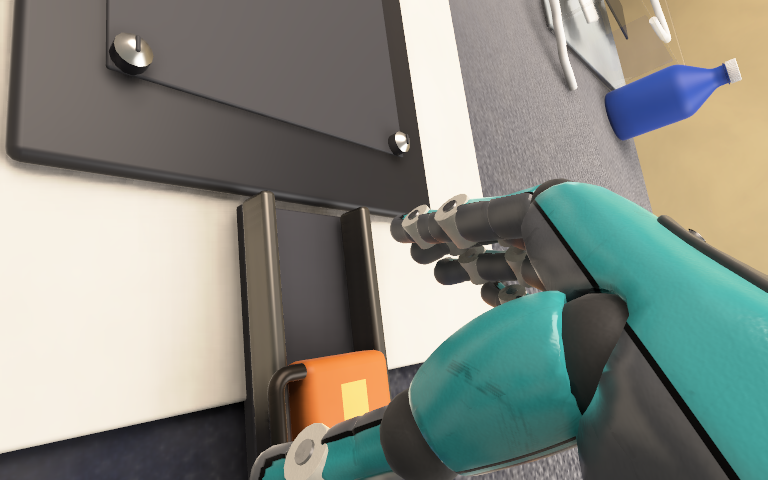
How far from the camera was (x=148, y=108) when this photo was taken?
0.203 meters

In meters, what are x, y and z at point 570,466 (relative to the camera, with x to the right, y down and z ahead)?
(0.194, 0.235, 0.453)

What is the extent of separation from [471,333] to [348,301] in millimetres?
210

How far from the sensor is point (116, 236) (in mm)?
189

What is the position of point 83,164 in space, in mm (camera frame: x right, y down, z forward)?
(-124, -31, 180)

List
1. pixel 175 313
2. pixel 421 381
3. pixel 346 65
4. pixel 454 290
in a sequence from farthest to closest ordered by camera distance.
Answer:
pixel 454 290, pixel 346 65, pixel 175 313, pixel 421 381

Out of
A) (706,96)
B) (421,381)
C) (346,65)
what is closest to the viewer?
(421,381)

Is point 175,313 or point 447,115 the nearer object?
point 175,313

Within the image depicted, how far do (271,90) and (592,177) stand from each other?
2.121 ft

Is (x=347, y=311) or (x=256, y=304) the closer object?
(x=256, y=304)

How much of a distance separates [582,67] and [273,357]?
897 mm

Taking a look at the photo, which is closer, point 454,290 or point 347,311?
point 347,311

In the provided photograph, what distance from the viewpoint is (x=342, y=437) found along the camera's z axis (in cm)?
7.5

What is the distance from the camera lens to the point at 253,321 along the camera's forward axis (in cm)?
21.0

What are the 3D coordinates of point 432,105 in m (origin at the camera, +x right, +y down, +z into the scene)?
(0.045, -0.124, 0.403)

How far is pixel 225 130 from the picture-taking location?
230 millimetres

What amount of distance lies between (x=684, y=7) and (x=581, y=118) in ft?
5.055

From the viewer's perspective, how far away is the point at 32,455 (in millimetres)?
161

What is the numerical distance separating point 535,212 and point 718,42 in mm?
2215

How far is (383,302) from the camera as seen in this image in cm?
29.7

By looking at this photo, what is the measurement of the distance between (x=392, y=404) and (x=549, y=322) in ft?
0.096

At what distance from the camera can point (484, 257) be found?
0.431ft

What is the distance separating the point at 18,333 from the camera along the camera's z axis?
158mm
